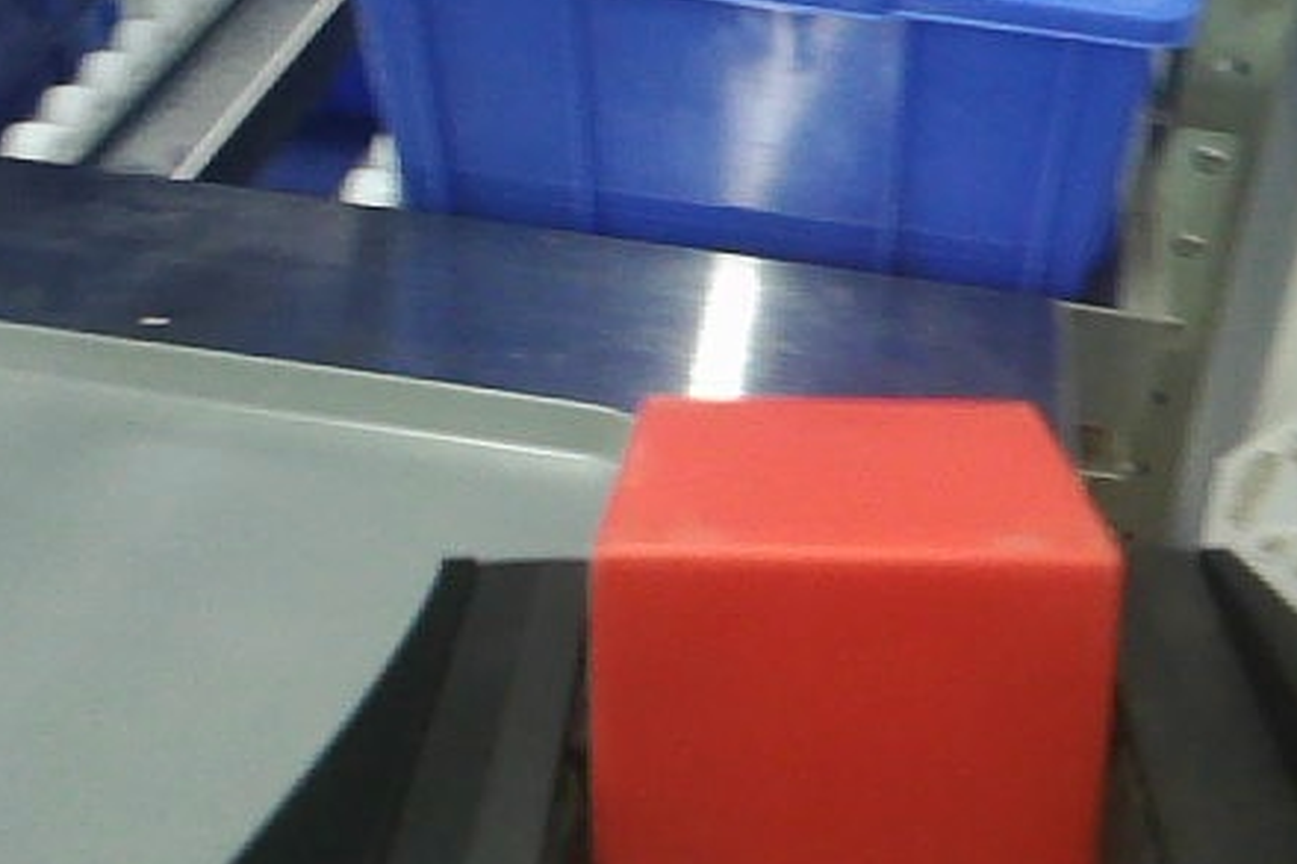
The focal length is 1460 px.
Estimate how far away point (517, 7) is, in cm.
58.7
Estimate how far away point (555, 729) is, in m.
0.091
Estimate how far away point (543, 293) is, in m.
0.595
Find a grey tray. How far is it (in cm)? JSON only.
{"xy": [160, 576], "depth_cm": 43.1}
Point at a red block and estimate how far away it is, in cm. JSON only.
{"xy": [850, 694], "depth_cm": 9.1}
